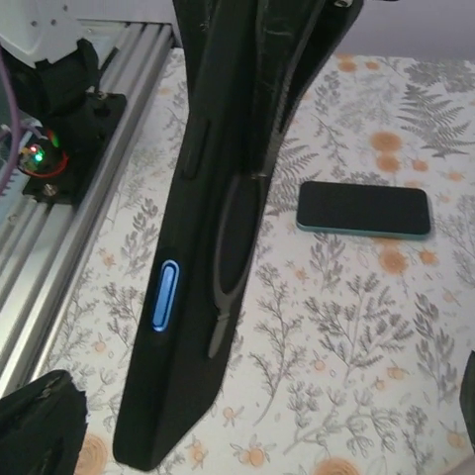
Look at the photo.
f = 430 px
How far forward along the tool axis does the black phone seen at [342, 208] sit relative to the gripper's fingertips? [mm] Return JSON. -> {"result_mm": 380}
Relative to my gripper, is the black phone seen at [342, 208] on the left or the right? Return JSON. -> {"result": "right"}
